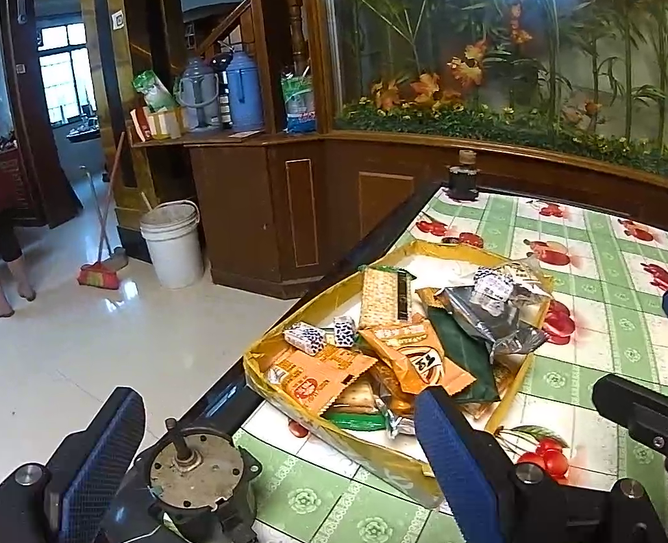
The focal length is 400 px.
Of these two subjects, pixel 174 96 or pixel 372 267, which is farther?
pixel 174 96

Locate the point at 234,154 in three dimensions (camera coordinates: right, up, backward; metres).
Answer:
(-0.407, 0.489, -1.585)

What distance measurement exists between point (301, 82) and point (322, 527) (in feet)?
5.202

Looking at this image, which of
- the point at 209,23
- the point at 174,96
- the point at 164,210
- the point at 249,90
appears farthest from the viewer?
the point at 209,23

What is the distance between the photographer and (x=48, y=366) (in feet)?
4.591

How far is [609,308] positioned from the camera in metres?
0.415

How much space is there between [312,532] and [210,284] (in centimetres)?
188.6

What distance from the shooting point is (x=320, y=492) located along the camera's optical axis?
0.242m

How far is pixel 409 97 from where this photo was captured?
1401mm

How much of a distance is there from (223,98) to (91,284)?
130.7 cm

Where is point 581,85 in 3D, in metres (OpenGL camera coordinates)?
(0.925, 0.666, -1.136)

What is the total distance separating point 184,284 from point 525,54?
1890mm

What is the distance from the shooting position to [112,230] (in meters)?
2.364

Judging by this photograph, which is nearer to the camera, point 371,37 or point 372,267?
point 372,267

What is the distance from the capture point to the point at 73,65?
3.888 metres

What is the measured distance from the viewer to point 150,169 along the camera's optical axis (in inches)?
76.07

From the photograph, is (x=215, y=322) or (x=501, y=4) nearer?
(x=501, y=4)

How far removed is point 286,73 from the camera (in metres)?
1.526

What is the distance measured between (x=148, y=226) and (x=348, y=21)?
1357 millimetres

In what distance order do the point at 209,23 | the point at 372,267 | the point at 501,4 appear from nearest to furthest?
the point at 372,267 → the point at 501,4 → the point at 209,23

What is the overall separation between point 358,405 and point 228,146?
4.929ft

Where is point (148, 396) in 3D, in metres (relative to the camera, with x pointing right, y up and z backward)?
(-0.664, -0.458, -1.296)

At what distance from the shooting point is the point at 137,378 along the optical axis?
138.1 cm
